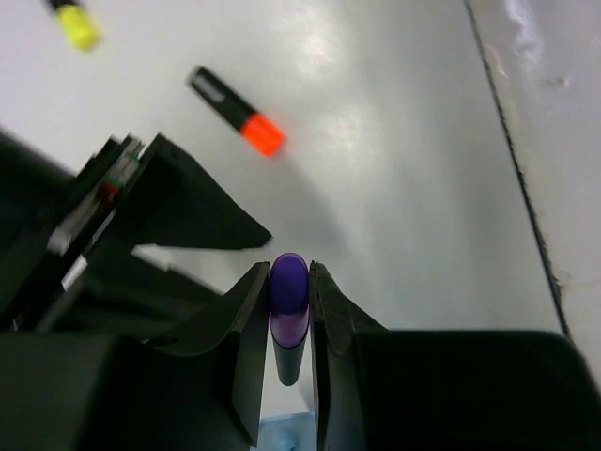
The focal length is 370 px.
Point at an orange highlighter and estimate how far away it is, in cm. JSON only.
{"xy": [249, 122], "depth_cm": 33.3}
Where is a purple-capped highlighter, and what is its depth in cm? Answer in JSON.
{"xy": [288, 277], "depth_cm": 12.3}
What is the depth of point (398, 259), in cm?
33.9
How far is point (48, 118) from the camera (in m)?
0.402
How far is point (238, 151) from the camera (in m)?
0.357
